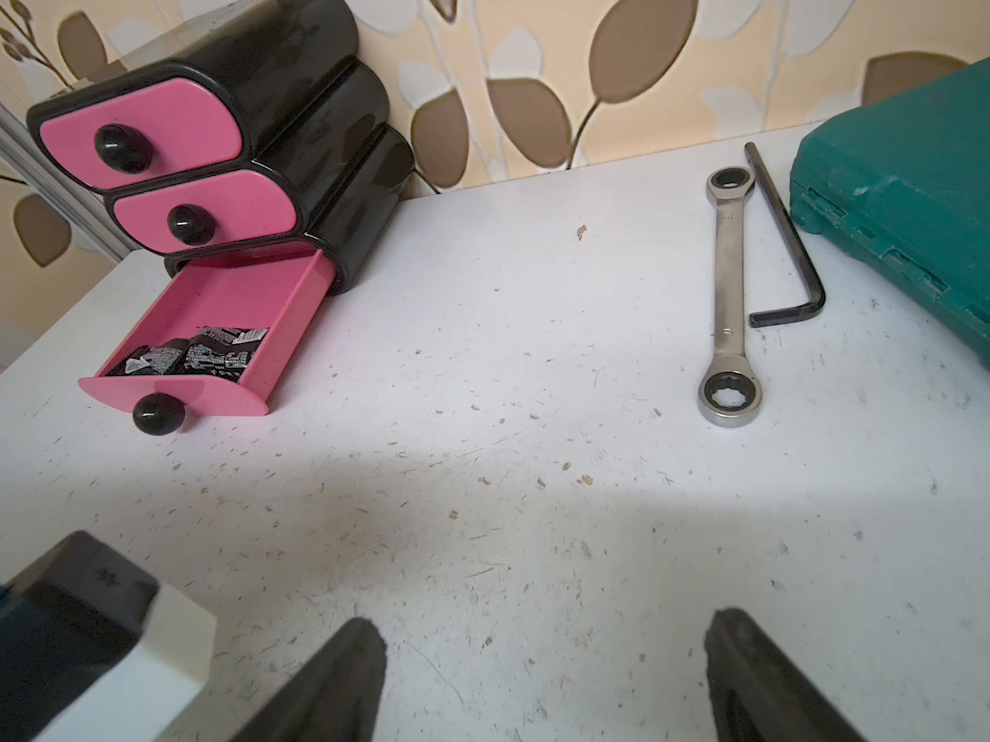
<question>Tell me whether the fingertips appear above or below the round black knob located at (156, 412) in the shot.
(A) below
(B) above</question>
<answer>(A) below</answer>
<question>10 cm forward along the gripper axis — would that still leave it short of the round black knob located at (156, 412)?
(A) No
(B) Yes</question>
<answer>(B) Yes</answer>
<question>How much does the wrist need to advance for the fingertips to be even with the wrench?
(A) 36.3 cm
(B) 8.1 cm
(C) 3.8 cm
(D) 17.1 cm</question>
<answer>(D) 17.1 cm</answer>
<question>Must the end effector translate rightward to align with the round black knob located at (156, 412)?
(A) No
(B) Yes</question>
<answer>(A) No</answer>
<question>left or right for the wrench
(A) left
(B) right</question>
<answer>(B) right</answer>
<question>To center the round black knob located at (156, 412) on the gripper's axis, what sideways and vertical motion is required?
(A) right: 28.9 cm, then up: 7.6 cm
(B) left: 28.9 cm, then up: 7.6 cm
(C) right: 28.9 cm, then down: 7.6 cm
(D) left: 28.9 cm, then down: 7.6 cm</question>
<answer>(D) left: 28.9 cm, then down: 7.6 cm</answer>
